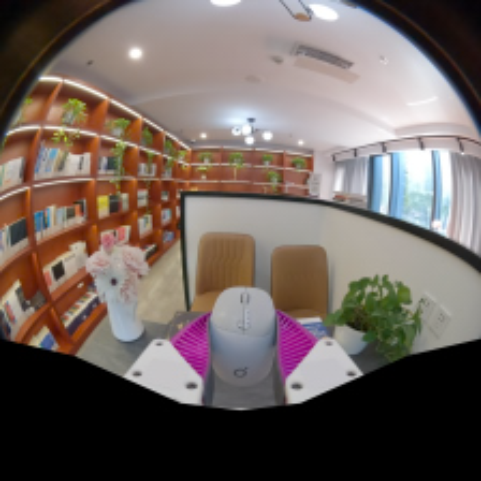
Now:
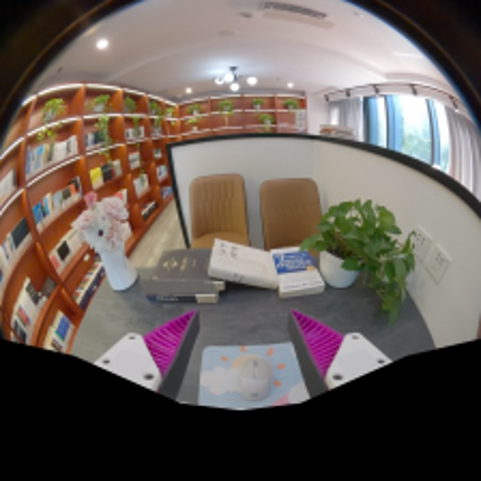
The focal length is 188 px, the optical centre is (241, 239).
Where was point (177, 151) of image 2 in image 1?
[190, 201]
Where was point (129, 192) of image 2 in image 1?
[133, 229]
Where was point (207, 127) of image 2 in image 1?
[215, 178]
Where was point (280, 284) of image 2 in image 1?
hidden
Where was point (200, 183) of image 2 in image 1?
[211, 239]
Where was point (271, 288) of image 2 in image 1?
hidden
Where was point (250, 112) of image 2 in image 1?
[258, 168]
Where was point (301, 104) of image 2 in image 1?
[309, 163]
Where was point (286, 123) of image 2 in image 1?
[293, 182]
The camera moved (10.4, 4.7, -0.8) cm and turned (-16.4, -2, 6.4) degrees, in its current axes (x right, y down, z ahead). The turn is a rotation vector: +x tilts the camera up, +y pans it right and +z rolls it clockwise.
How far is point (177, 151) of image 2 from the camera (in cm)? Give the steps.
Match in image 1: (190, 201)
Lens distortion: too large to triangulate
Estimated depth: about 128.9 cm
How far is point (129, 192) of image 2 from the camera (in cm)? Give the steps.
Match in image 1: (133, 229)
Lens distortion: too large to triangulate
Estimated depth: about 219.9 cm
